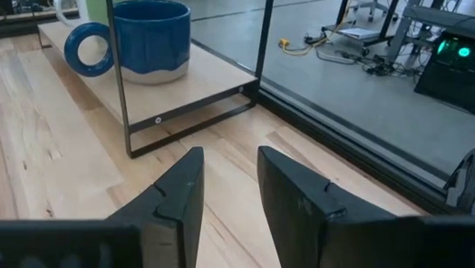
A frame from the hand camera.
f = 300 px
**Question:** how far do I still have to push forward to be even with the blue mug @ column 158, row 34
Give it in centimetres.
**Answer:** 27

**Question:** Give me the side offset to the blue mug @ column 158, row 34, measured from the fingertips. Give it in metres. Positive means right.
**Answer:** -0.06

